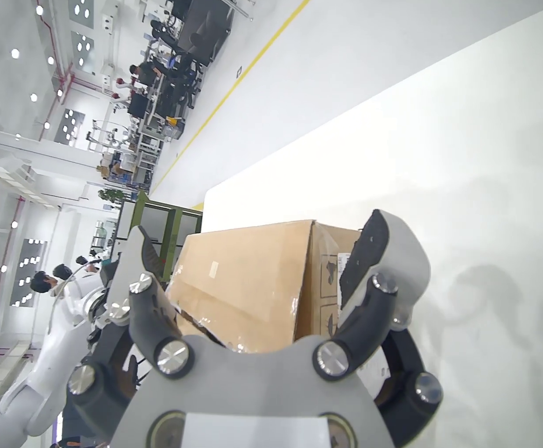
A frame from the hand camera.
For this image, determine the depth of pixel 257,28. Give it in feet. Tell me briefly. The estimated depth of pixel 257,28 from the camera is 7.0 ft.
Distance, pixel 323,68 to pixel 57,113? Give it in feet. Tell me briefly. The straight-line distance between pixel 323,68 and pixel 57,113 is 20.8 ft.
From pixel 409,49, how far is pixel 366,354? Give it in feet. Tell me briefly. Measured in 3D, the distance from pixel 409,49 to pixel 366,354 is 4.3 ft.
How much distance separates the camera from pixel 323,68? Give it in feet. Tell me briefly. In this image, the depth of pixel 323,68 is roughly 4.2 ft.
